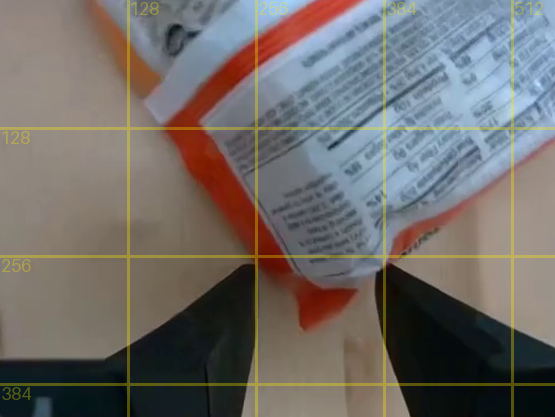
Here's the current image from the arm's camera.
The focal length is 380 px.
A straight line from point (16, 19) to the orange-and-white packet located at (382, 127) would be ten centimetres long.
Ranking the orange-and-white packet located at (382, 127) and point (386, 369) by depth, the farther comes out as point (386, 369).
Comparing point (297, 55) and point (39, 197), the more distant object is point (39, 197).
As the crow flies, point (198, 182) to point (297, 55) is five centimetres.
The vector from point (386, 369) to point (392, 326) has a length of three centimetres.
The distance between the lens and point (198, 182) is eleven centimetres.
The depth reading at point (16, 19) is ten centimetres.
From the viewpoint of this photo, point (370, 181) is eight centimetres away.
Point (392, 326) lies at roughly nine centimetres from the camera.
